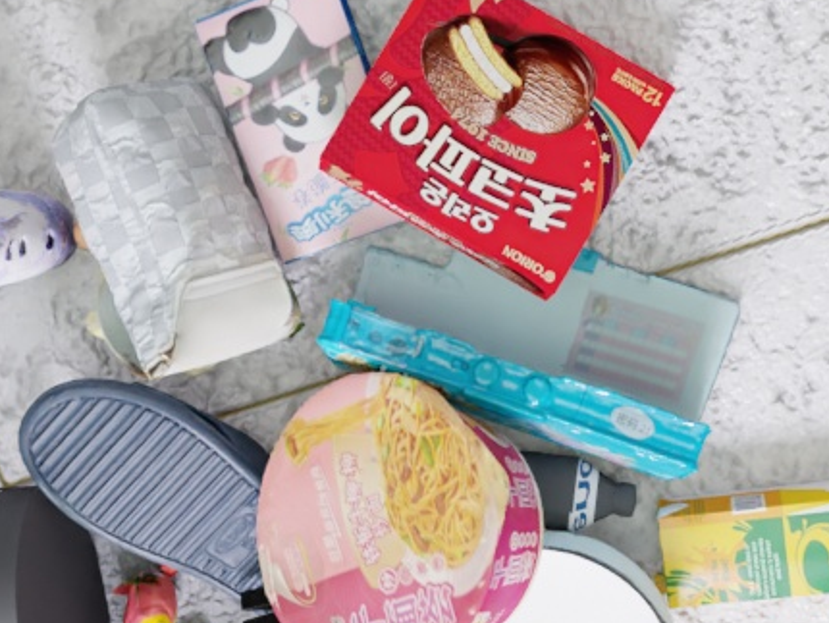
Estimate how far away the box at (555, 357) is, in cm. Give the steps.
Edges: (328, 303), (707, 429)
Real size ≈ 23.5 cm
Size in the image = √((707 - 328)² + (429 - 303)²) = 399 px
Focal length ≈ 1770 px
Distance = focal length × real size / size in the image = 1770 × 23.5 / 399 = 104.2 cm
